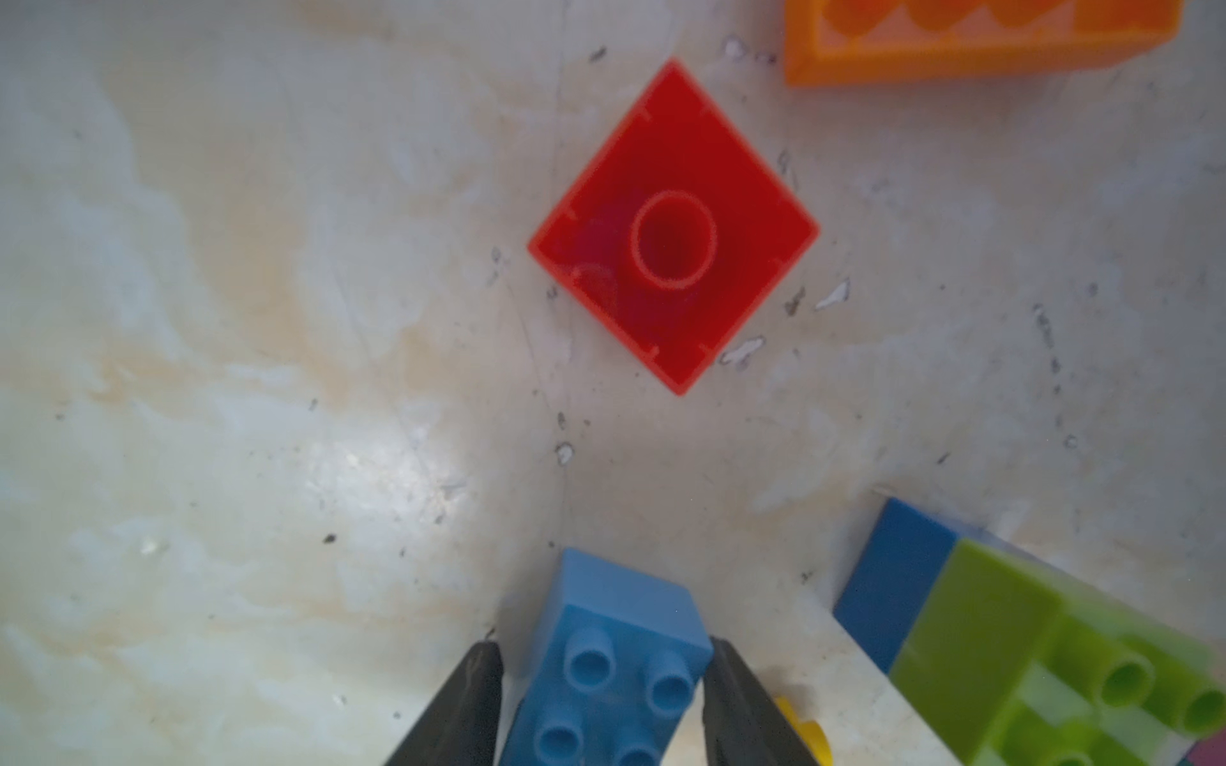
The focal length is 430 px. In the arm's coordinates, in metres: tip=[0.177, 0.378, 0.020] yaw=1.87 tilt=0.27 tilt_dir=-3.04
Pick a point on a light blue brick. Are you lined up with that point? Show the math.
Light blue brick: at (617, 664)
Going straight down, the gripper lands at: (607, 651)
Gap right in the image ≈ 0.000 m
Gap up in the image ≈ 0.008 m (as if seen from straight overhead; perspective puts the point's pixel below the landing spot)
Image right, in the arm's axes = (cos(yaw), sin(yaw)) = (cos(1.87), sin(1.87)) = (-0.295, 0.956)
Image up, in the arm's axes = (-sin(yaw), cos(yaw)) = (-0.956, -0.295)
Move = gap right × image right + gap up × image up = 0.000 × (-0.295, 0.956) + 0.008 × (-0.956, -0.295) = (-0.008, -0.002) m
Goal = tip + move = (0.177, 0.378) + (-0.008, -0.002) = (0.169, 0.376) m
Distance to move = √((-0.008)² + (-0.002)²) = 0.008 m
Lined up (within 0.02 m)? 0.008 < 0.02, so yes
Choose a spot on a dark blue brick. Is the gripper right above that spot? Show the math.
Dark blue brick: at (889, 578)
Going straight down, the gripper lands at: (607, 651)
Gap right in the image ≈ 0.062 m
Gap up in the image ≈ 0.015 m
Image right, in the arm's axes = (cos(yaw), sin(yaw)) = (cos(1.87), sin(1.87)) = (-0.295, 0.956)
Image up, in the arm's axes = (-sin(yaw), cos(yaw)) = (-0.956, -0.295)
Move = gap right × image right + gap up × image up = 0.062 × (-0.295, 0.956) + 0.015 × (-0.956, -0.295) = (-0.033, 0.055) m
Goal = tip + move = (0.177, 0.378) + (-0.033, 0.055) = (0.144, 0.433) m
Distance to move = √((-0.033)² + 0.055²) = 0.064 m
Lined up (within 0.02 m)? 0.064 ≥ 0.02, so no
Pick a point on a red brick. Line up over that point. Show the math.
Red brick: at (674, 233)
Going straight down, the gripper lands at: (607, 651)
Gap right in the image ≈ 0.010 m
Gap up in the image ≈ 0.081 m
Image right, in the arm's axes = (cos(yaw), sin(yaw)) = (cos(1.87), sin(1.87)) = (-0.295, 0.956)
Image up, in the arm's axes = (-sin(yaw), cos(yaw)) = (-0.956, -0.295)
Move = gap right × image right + gap up × image up = 0.010 × (-0.295, 0.956) + 0.081 × (-0.956, -0.295) = (-0.080, -0.014) m
Goal = tip + move = (0.177, 0.378) + (-0.080, -0.014) = (0.097, 0.364) m
Distance to move = √((-0.080)² + (-0.014)²) = 0.081 m
Lined up to begin with (within 0.02 m)? 0.081 ≥ 0.02, so no
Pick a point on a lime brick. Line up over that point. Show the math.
Lime brick: at (982, 631)
Going straight down, the gripper lands at: (607, 651)
Gap right in the image ≈ 0.068 m
Gap up in the image ≈ 0.016 m
Image right, in the arm's axes = (cos(yaw), sin(yaw)) = (cos(1.87), sin(1.87)) = (-0.295, 0.956)
Image up, in the arm's axes = (-sin(yaw), cos(yaw)) = (-0.956, -0.295)
Move = gap right × image right + gap up × image up = 0.068 × (-0.295, 0.956) + 0.016 × (-0.956, -0.295) = (-0.035, 0.060) m
Goal = tip + move = (0.177, 0.378) + (-0.035, 0.060) = (0.142, 0.438) m
Distance to move = √((-0.035)² + 0.060²) = 0.069 m
Lined up to begin with (within 0.02 m)? 0.069 ≥ 0.02, so no
